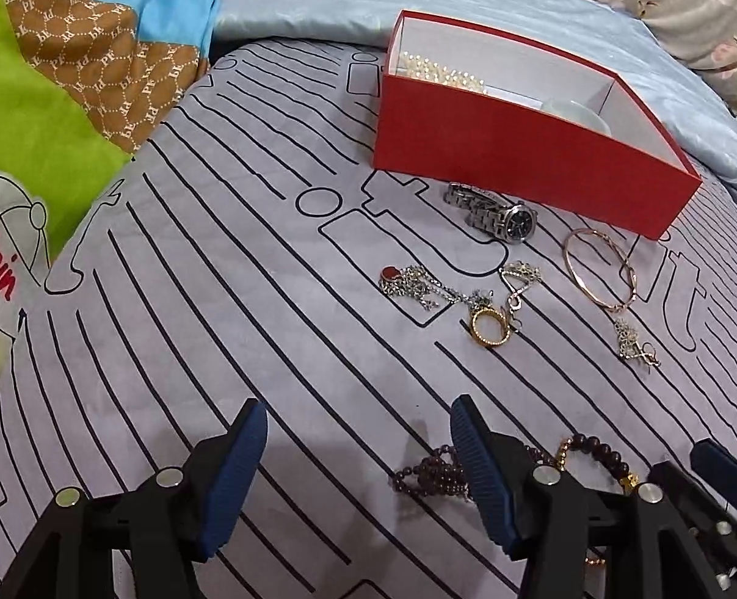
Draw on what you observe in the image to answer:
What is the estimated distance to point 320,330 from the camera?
6.59 inches

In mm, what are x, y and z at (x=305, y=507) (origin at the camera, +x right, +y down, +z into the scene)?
(-24, 80, 128)

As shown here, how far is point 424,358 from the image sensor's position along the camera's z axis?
0.17 metres

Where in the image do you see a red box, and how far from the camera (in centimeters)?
(527,164), 20.4 centimeters

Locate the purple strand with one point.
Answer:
(433, 479)

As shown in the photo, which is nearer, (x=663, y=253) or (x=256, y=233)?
(x=256, y=233)

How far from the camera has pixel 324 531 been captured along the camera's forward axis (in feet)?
0.41

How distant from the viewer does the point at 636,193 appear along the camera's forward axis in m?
0.20

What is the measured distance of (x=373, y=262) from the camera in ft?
0.62

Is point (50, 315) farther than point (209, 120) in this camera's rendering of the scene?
No

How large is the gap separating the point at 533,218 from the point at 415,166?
0.259 ft

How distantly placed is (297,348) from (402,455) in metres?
0.06

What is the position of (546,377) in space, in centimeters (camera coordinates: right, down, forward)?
(8.7, 3.8, 16.5)

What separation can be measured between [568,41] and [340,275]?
0.53m

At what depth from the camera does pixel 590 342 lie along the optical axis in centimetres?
17.8

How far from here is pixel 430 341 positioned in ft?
0.56

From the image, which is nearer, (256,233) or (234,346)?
(234,346)

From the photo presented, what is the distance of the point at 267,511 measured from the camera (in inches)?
4.93

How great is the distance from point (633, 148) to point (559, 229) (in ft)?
0.24
